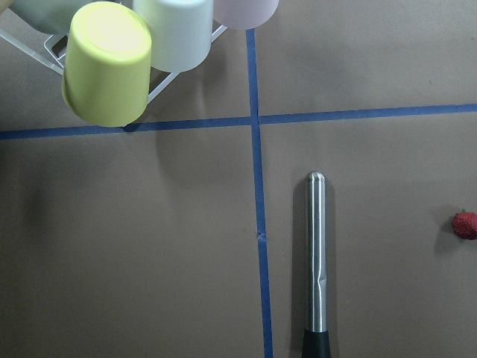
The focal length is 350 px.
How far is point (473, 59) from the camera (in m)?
0.399
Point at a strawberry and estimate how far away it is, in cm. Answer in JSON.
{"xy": [464, 223], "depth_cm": 36.9}
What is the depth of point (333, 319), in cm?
39.2
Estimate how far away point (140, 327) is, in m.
0.395
